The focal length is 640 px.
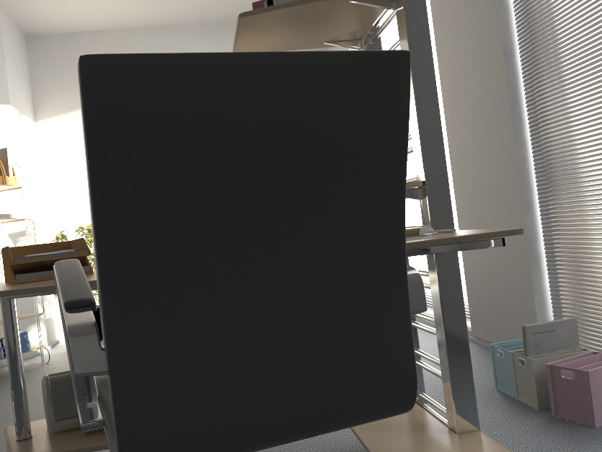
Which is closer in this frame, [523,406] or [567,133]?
[523,406]

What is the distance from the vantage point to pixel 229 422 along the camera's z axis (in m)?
0.94

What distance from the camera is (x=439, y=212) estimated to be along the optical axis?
6.22 ft

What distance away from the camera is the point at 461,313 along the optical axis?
6.24ft

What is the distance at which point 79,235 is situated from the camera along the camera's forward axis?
20.4 ft

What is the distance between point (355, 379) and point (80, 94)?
23.2 inches

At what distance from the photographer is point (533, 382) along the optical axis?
2.46 m

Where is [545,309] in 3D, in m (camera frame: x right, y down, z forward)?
(1.17, 0.40, 3.09)

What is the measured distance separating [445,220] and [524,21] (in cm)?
156

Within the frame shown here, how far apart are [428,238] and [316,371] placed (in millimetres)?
639

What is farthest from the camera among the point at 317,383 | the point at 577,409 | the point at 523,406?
the point at 523,406

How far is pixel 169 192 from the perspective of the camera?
0.87 m

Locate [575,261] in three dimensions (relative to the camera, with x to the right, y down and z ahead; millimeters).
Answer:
(1201, 154, 2825)

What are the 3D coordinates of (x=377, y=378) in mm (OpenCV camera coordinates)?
(123, 244, 1031)

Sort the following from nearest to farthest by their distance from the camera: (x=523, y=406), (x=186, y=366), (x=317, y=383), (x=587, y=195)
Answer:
(x=186, y=366)
(x=317, y=383)
(x=523, y=406)
(x=587, y=195)

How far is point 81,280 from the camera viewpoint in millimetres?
1049

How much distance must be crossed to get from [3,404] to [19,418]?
2.04m

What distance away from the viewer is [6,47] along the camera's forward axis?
5496mm

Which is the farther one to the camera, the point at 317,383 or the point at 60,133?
the point at 60,133

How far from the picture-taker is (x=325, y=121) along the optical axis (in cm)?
94

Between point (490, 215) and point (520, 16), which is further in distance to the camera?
point (490, 215)

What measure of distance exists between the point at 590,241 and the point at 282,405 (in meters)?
2.14

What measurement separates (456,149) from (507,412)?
1746mm
